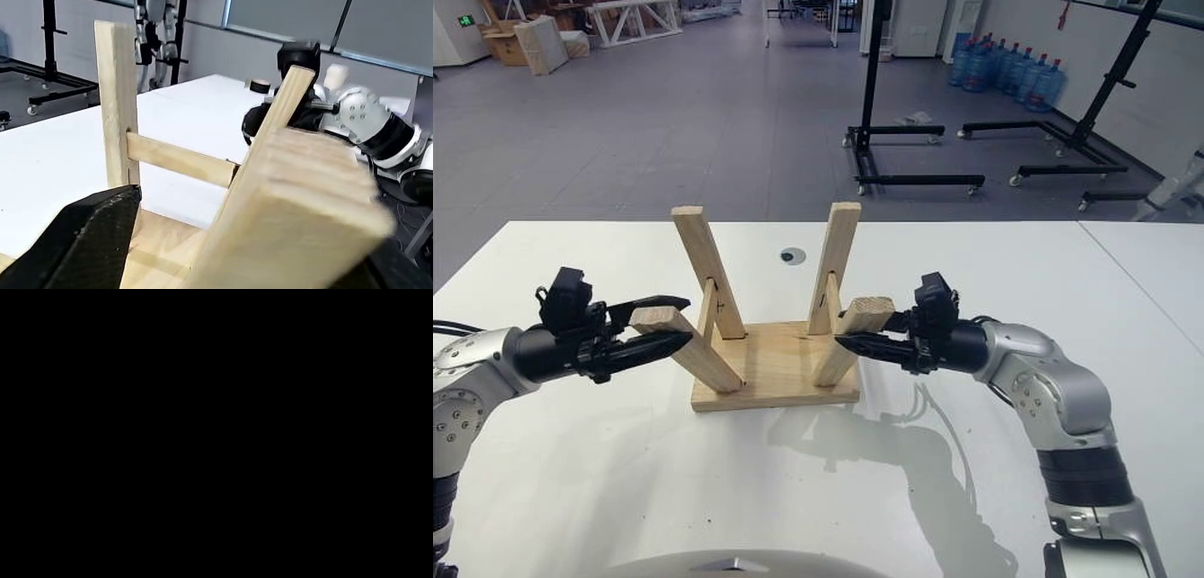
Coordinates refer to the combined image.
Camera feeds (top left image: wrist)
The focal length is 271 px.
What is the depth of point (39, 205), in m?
0.36
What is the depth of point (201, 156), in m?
0.25
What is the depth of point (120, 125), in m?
0.25
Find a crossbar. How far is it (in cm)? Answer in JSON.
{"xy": [179, 160], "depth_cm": 25.8}
